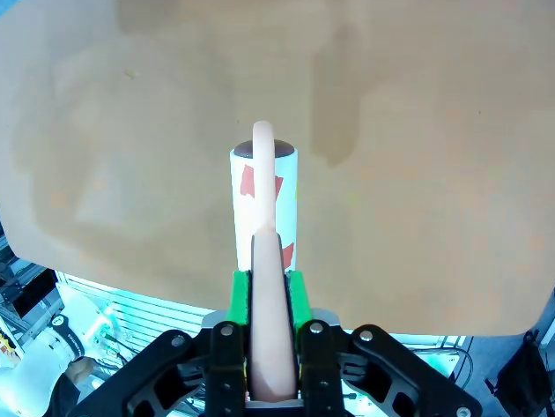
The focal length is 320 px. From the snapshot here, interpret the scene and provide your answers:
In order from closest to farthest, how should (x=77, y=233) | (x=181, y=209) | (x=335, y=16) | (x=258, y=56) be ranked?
(x=335, y=16) < (x=258, y=56) < (x=181, y=209) < (x=77, y=233)

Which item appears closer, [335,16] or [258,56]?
[335,16]

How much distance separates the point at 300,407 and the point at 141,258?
0.47 m

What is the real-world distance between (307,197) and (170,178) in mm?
185

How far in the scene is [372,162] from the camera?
33.8 cm

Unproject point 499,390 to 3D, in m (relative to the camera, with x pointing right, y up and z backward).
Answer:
(1.359, -1.099, -1.381)

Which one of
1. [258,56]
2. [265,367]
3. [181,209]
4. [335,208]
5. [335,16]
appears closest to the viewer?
[265,367]

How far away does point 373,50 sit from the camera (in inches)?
11.53

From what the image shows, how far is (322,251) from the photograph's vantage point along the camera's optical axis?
0.40m

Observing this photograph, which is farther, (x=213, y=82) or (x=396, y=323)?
(x=396, y=323)

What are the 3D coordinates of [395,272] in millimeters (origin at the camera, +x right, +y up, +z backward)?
(149, -81, -381)

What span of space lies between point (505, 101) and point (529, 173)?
0.09 meters

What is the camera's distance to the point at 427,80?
0.949 ft

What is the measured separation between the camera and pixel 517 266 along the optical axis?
1.090ft

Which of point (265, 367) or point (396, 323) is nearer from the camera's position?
point (265, 367)

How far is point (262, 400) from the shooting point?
0.09 m

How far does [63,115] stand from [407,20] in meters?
0.50

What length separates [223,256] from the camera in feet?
1.43

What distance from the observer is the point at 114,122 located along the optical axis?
1.316 ft

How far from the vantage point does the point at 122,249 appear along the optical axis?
489 millimetres

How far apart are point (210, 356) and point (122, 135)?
397mm

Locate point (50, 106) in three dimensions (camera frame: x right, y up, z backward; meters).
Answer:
(-0.380, 0.174, -0.422)

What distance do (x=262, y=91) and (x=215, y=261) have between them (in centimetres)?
24.1
